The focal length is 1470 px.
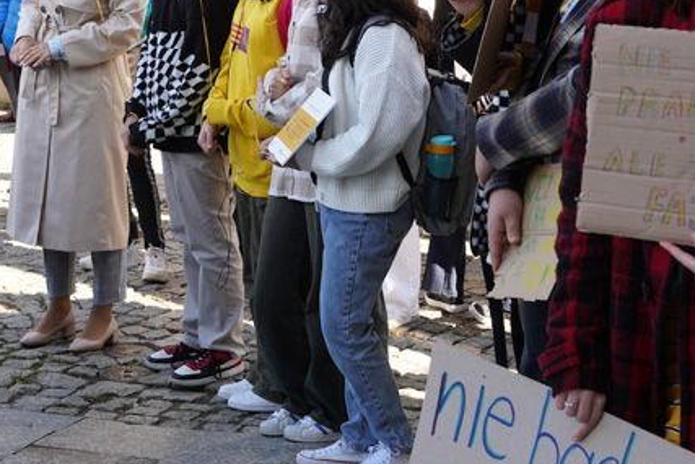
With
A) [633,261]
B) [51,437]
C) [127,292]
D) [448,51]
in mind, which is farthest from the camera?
[127,292]

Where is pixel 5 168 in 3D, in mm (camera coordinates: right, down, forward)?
(-2641, -488, 11224)

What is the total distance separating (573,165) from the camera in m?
2.56

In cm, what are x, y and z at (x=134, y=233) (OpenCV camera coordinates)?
(-123, 1, 841)

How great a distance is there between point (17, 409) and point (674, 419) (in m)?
3.50

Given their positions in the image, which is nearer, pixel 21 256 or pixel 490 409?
pixel 490 409

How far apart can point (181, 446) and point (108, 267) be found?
145 centimetres

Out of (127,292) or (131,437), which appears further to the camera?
(127,292)

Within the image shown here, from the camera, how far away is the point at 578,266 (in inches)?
101

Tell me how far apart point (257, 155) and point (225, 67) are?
407 mm

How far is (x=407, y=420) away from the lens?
202 inches

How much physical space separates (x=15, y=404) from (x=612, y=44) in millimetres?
3763

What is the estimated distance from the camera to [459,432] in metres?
2.84

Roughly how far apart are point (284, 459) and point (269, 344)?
41cm

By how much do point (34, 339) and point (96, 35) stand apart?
4.54 feet

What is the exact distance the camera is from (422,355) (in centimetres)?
629

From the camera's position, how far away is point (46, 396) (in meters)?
5.72

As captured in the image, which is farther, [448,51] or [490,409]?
[448,51]

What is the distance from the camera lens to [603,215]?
2.44 meters

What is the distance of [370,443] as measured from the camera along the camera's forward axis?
191 inches

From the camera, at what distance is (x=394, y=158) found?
14.6 feet

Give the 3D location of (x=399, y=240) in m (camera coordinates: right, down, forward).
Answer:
(0.16, 0.02, 4.58)

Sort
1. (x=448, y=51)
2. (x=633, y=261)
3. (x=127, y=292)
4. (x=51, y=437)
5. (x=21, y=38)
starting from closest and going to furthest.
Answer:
(x=633, y=261), (x=448, y=51), (x=51, y=437), (x=21, y=38), (x=127, y=292)
